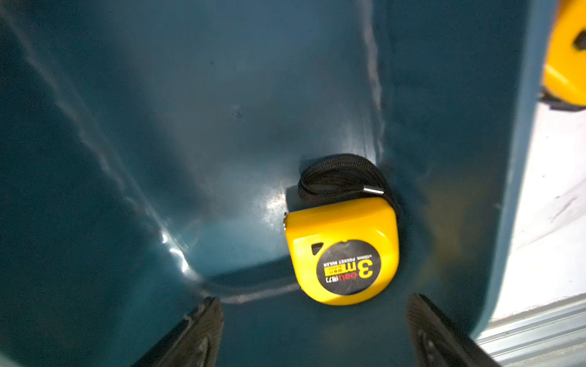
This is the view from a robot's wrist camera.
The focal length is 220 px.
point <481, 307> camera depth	0.080 m
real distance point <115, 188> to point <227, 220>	0.056 m
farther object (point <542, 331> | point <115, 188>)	point <542, 331>
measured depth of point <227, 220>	0.129 m
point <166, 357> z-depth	0.070 m
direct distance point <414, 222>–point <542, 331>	0.243 m
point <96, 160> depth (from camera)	0.108 m
